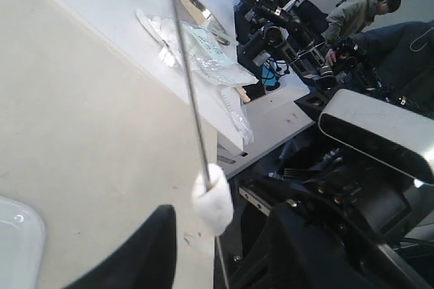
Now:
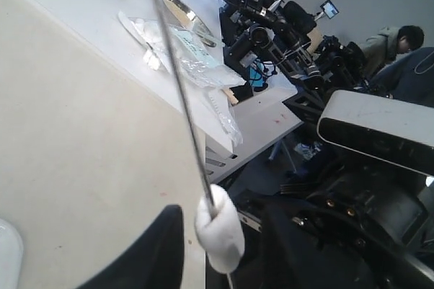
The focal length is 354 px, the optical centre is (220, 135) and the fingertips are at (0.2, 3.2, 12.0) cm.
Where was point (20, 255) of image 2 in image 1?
[43, 239]
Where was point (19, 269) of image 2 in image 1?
[42, 251]
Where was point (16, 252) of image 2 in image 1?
[39, 236]
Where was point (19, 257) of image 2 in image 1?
[41, 241]
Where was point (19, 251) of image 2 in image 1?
[41, 235]
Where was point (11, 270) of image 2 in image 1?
[35, 252]
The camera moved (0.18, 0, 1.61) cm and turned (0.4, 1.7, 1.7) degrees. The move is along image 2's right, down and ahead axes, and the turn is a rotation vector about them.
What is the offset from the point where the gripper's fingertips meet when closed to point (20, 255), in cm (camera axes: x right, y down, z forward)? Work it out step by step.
Match in image 1: (43, 239)
Lens distortion: small, but the shift is too small to rely on once the turn is undone
Depth by eye ≈ 31.0 cm
Right of the camera ≈ -17.3 cm
Down from the camera ≈ 10.4 cm
From the fingertips = (right, down, depth) - fingertips = (-17.3, 10.4, 31.0) - (0.2, 3.2, 12.0) = (-17.5, 7.2, 19.0) cm
Would closing now pinch that exact spot? no
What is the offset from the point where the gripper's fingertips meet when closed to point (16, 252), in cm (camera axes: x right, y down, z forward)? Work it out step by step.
Match in image 1: (39, 236)
Lens distortion: small
With the camera's turn undone = (39, 236) rotated by (-0.4, -1.7, -1.7) degrees = (28, 246)
Shift in x = 28 - 16 = 12 px
Pixels from centre = 28 - 220 = -192 px
Depth = (focal length * move right - pixels from centre * move ahead) / shift = (354 * 0.18 - (-192) * 1.61) / 12 = (63.72 - (-309.12)) / 12 = 372.84 / 12 = 31.1 cm
Right of the camera ≈ -17.6 cm
Down from the camera ≈ 10.2 cm
From the fingertips = (right, down, depth) - fingertips = (-17.6, 10.2, 31.1) - (0.2, 3.2, 12.0) = (-17.8, 7.0, 19.1) cm
Would closing now pinch that exact spot? no
